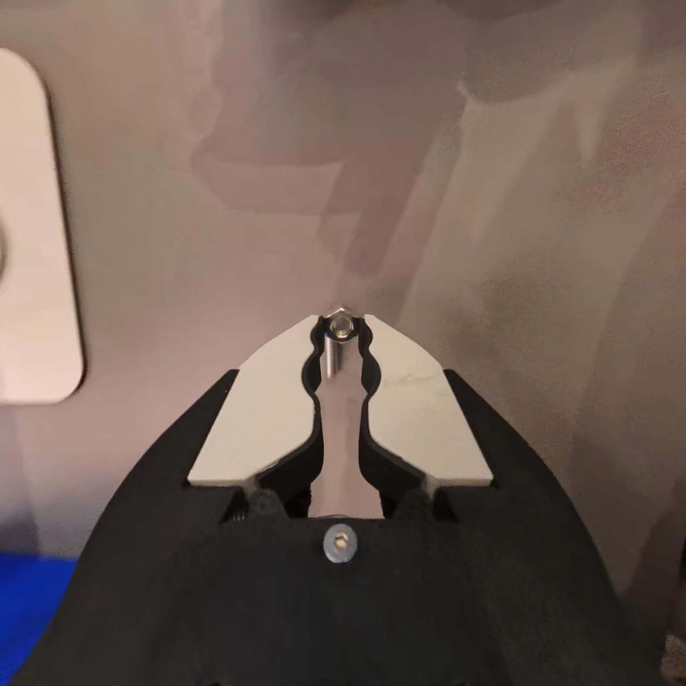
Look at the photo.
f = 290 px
Tell me which of pixel (232, 484) and pixel (304, 23) is more distant from the lens.
Answer: pixel (304, 23)
how far away is pixel (292, 407) from the camera in this shot
(in centimeters)
Answer: 8.0
What is the distance between the camera and pixel (401, 218), in centimeters?
Answer: 18.5
Depth order question: does pixel (626, 659) come after pixel (661, 498) going away from the camera?
Answer: no
What's the distance to pixel (677, 305) from the camera position, in centimeters?
Answer: 18.4
Please compute the straight-line distance between pixel (401, 218) and pixel (626, 659). (in centimeters)
Answer: 19.1
